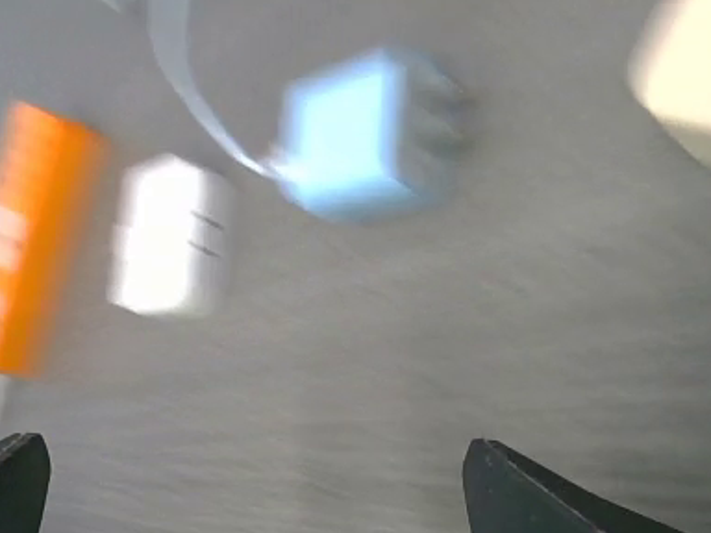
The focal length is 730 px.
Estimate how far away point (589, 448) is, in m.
0.174
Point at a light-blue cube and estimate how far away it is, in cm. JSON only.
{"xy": [371, 132], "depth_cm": 20.9}
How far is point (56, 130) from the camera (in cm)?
40.8
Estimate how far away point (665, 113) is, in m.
0.141
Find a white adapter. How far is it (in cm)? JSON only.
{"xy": [174, 208], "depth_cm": 31.2}
